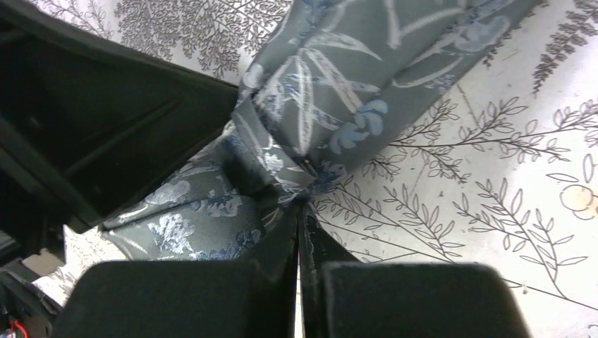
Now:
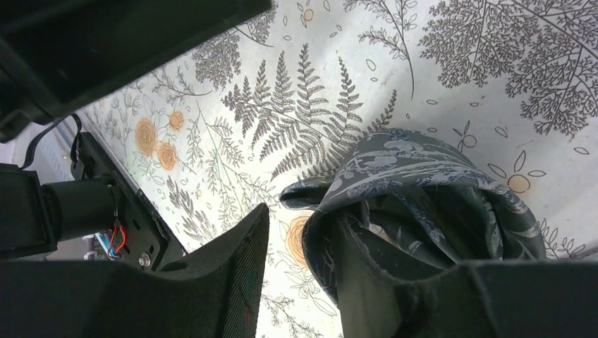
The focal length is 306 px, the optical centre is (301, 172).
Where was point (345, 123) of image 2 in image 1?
hidden
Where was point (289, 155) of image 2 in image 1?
hidden
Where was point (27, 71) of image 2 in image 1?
moved
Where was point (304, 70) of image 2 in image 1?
hidden
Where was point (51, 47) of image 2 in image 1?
moved
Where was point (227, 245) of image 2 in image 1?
on the gripper
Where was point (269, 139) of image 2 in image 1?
hidden
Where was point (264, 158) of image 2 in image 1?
hidden
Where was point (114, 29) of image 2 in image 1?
moved
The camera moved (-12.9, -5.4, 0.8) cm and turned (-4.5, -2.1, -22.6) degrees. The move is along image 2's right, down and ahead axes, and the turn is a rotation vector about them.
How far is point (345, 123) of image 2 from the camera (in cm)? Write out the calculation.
Same point in image 1: hidden, so can't triangulate
Estimated depth ≈ 20.0 cm
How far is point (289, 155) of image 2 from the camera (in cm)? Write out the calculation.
Same point in image 1: hidden, so can't triangulate
Estimated depth ≈ 22.6 cm
